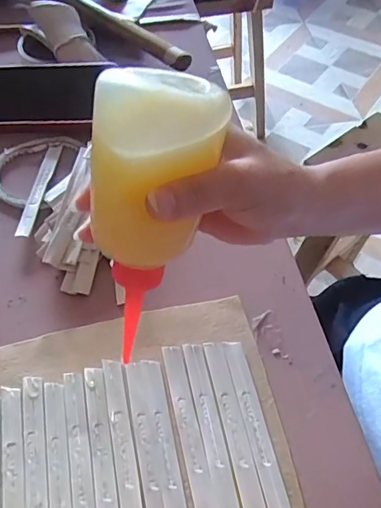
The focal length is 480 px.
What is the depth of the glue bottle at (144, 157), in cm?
25.2
